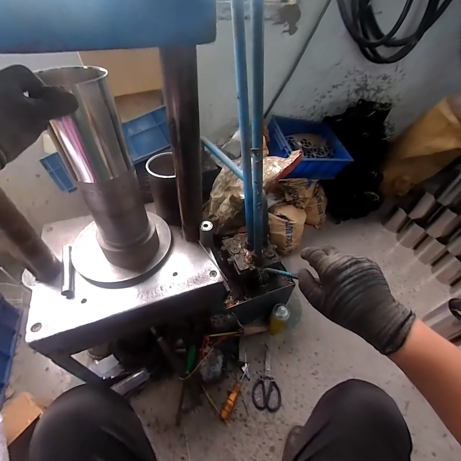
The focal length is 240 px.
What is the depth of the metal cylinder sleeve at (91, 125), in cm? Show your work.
Opposite edges: (69, 66), (100, 181)
Physical size across the view ≈ 22.0 cm
Size in the image = √((100 − 69)² + (181 − 66)²) = 119 px
Distance = focal length × physical size ÷ size in the image = 240 × 22.0 ÷ 119 = 44.4 cm
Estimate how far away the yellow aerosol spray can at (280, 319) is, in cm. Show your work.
Opposite edges: (284, 304), (273, 334)
Physical size across the view ≈ 12.8 cm
Size in the image = √((284 − 273)² + (334 − 304)²) = 32 px
Distance = focal length × physical size ÷ size in the image = 240 × 12.8 ÷ 32 = 96.0 cm
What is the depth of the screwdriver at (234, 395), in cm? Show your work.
Opposite edges: (248, 364), (222, 420)
Physical size across the view ≈ 21.7 cm
Size in the image = √((248 − 222)² + (420 − 364)²) = 62 px
Distance = focal length × physical size ÷ size in the image = 240 × 21.7 ÷ 62 = 84.0 cm
